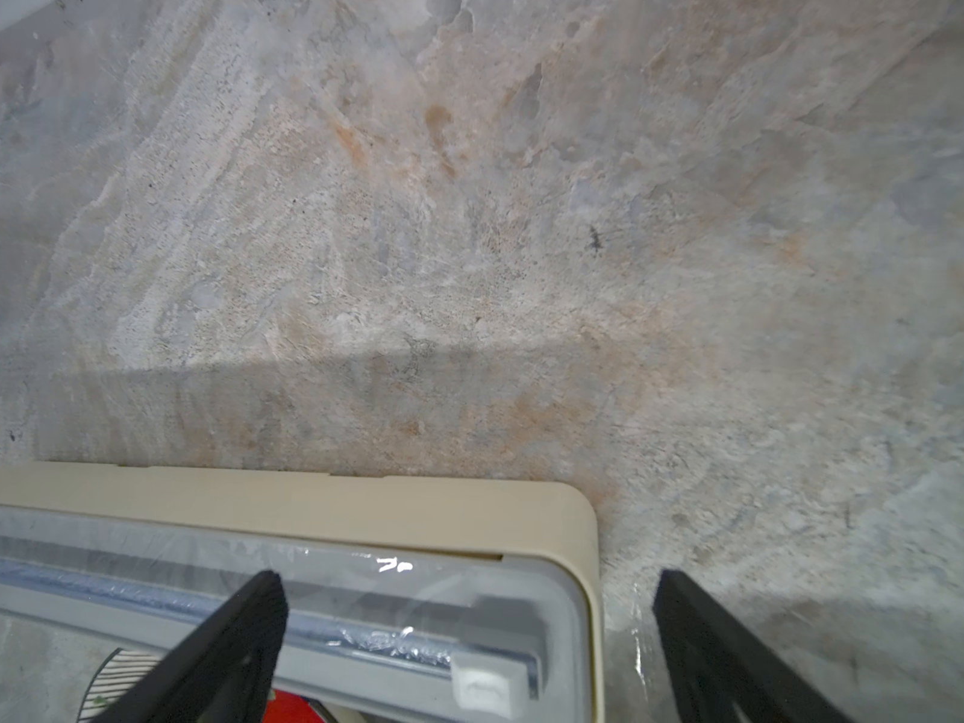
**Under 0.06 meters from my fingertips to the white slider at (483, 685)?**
Yes.

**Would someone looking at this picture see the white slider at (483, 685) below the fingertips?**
Yes.

